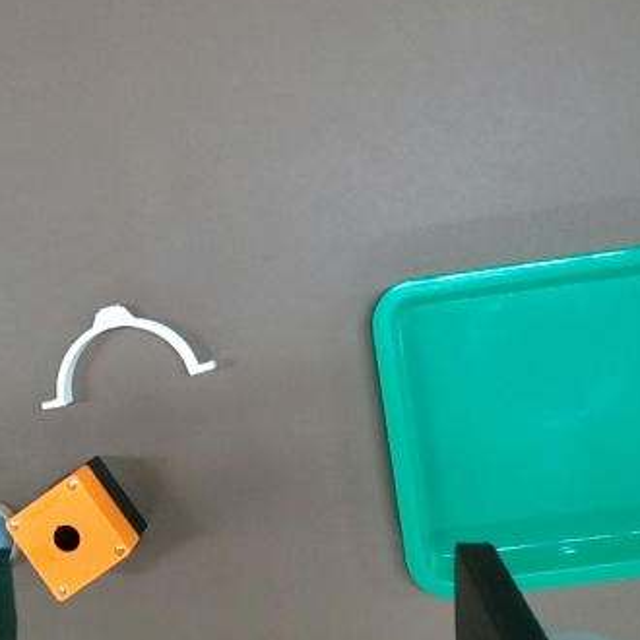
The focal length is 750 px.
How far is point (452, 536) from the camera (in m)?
0.636
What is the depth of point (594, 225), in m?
0.623
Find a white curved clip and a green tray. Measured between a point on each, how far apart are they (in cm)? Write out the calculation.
White curved clip: at (113, 317), depth ≈ 63.4 cm
Green tray: at (596, 410), depth ≈ 62.5 cm
Offset across the image ≈ 41.2 cm
Depth offset = 63.4 − 62.5 = 0.9 cm
Straight-line distance = √(offset across the image² + depth offset²) = √(41.2² + 0.9²) = 41.2 cm
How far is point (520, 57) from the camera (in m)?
0.623
